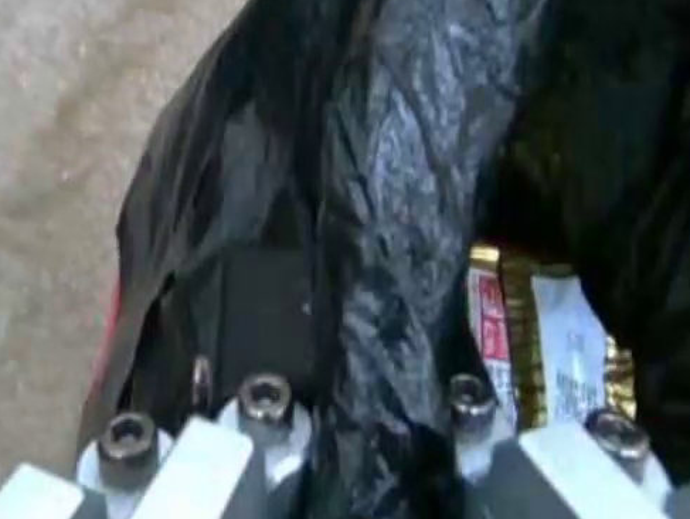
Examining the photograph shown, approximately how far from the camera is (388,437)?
94 millimetres

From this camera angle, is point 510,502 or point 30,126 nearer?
point 510,502

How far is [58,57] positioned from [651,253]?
0.408 m

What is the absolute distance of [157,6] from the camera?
1.811ft

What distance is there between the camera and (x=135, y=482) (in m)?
0.089

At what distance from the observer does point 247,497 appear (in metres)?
0.085

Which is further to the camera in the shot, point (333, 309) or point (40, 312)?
point (40, 312)

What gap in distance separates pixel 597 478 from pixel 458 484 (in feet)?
0.067

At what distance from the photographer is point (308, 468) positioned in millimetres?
96

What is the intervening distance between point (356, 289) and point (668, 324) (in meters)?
0.180

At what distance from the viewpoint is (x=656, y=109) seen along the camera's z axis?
22.6cm

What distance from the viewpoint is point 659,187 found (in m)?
0.235

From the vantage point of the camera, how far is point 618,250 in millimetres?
245

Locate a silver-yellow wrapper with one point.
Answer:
(533,350)

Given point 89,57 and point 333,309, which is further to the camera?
point 89,57

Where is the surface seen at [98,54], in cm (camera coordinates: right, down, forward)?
(-18.6, -11.6, 50.2)

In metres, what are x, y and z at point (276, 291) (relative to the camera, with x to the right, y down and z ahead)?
(-0.011, 0.004, 0.111)

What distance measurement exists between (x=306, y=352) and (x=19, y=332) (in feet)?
1.119
